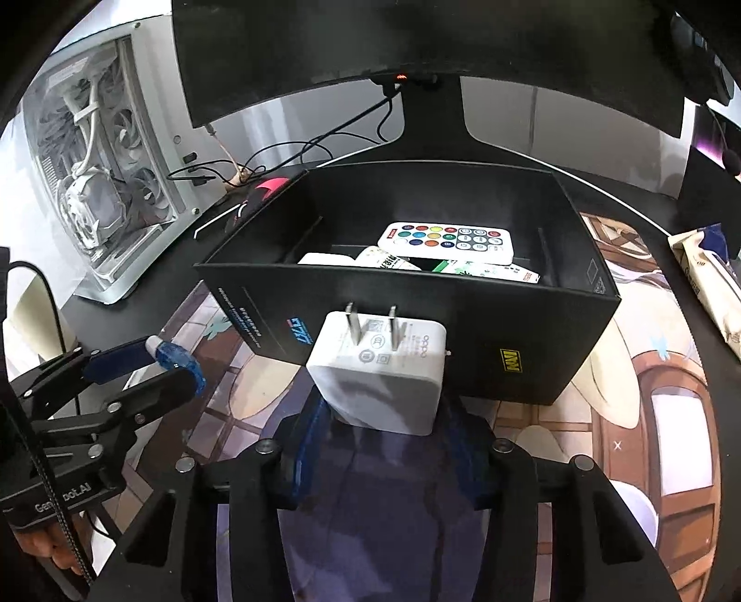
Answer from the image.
I'd like to know the width of the white charger. [meters] Use a full sentence.
=> The breadth of the white charger is about 0.045 m.
What distance is there between the black box near 518,339 and the white charger near 376,368, in meters? Use a full sentence.
=> The black box near 518,339 and the white charger near 376,368 sit about 0.050 m from each other.
Estimate the camera's range to the black box near 518,339. [meters] Use a full sentence.
=> In camera coordinates, the black box near 518,339 has a depth of 0.092 m.
What's the range from the camera to the white charger, in meters? Use a full sentence.
=> The depth of the white charger is 0.090 m.
